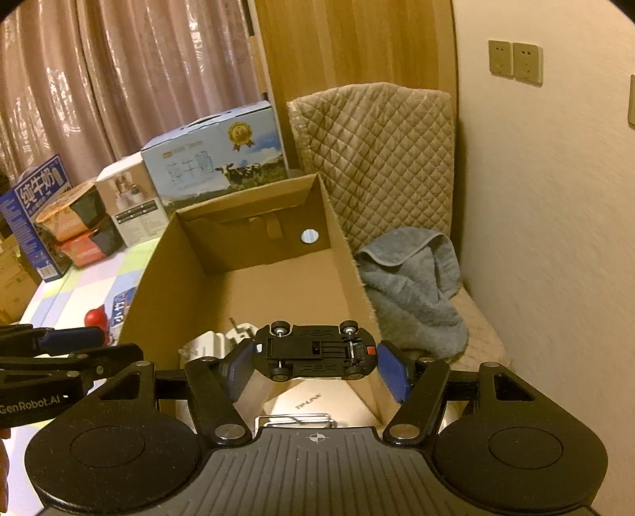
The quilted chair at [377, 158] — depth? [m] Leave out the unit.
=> 0.663
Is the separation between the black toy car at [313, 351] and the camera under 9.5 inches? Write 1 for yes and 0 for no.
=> 1
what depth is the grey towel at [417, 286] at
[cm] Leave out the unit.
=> 67.3
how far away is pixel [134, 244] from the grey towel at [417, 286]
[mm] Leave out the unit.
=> 662
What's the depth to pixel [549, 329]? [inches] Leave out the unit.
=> 20.5
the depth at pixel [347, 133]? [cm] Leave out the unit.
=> 62.1
